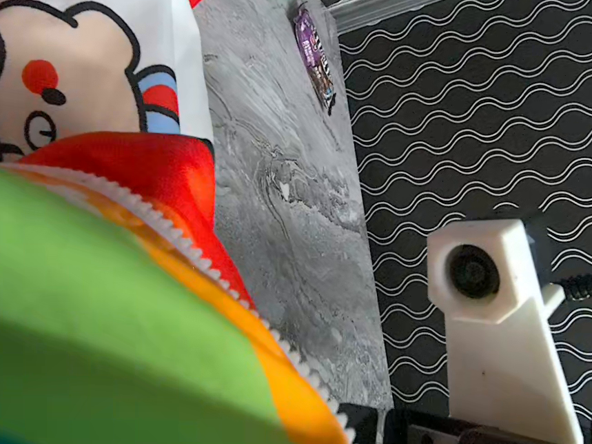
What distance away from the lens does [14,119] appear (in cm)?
17.7

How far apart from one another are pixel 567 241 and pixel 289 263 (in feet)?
1.47

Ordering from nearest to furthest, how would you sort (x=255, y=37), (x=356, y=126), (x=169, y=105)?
(x=169, y=105) → (x=255, y=37) → (x=356, y=126)

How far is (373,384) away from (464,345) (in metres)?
0.50

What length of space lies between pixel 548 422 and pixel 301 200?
0.38 m

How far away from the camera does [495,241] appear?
0.15m

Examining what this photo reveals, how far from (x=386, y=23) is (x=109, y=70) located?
69.6cm

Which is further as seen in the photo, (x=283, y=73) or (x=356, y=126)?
(x=356, y=126)

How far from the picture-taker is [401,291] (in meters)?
0.75

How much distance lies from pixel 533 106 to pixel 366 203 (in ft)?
0.99

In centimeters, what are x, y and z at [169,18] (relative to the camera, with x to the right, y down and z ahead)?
(-5.9, -9.0, 22.6)

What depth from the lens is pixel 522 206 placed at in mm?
673

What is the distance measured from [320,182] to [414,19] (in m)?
0.39

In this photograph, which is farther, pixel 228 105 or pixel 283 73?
pixel 283 73

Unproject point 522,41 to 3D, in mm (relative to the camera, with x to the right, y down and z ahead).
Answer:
(360, -268, 689)

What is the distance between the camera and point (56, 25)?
7.40 inches

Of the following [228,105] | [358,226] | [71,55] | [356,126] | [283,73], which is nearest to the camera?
[71,55]

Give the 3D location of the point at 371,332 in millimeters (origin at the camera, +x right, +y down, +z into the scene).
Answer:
(112, 150, 667)

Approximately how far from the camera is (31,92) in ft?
0.59

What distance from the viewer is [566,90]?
655 mm

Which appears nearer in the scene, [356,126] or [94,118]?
[94,118]

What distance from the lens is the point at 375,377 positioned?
649 mm

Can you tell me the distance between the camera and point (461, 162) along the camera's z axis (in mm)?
722
